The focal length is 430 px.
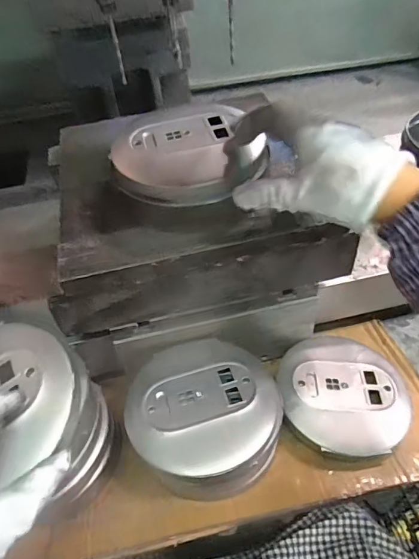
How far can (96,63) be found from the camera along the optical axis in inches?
28.13

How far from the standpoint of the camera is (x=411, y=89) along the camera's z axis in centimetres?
98.8

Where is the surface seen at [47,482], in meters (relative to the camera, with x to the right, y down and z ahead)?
(-0.097, 0.121, 0.255)

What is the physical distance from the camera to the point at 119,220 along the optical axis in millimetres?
393

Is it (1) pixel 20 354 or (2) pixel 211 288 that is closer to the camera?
(1) pixel 20 354

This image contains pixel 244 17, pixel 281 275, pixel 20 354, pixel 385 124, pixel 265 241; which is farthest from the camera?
pixel 244 17

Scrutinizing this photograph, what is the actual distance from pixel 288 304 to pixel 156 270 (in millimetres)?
155

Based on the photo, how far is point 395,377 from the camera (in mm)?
447

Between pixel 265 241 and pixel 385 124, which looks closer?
pixel 265 241

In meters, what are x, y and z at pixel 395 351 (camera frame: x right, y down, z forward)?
(0.223, 0.086, 0.510)

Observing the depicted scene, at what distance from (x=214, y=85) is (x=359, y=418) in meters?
0.877

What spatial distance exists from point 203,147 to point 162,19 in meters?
0.445

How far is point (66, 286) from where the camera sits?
349mm

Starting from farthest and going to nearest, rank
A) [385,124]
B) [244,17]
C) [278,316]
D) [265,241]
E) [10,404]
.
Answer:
[244,17] > [385,124] > [278,316] > [265,241] > [10,404]

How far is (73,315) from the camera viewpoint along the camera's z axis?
382mm

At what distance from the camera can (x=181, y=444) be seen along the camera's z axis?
0.352 m

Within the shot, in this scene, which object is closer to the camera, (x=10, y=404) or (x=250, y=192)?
(x=10, y=404)

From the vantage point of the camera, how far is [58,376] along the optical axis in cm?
29.6

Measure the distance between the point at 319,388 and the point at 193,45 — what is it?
0.849m

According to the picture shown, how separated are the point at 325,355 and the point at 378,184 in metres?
0.234

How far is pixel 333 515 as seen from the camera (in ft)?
2.030

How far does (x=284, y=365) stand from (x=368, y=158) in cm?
24.3

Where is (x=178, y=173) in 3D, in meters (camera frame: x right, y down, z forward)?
(-0.025, -0.088, 0.353)
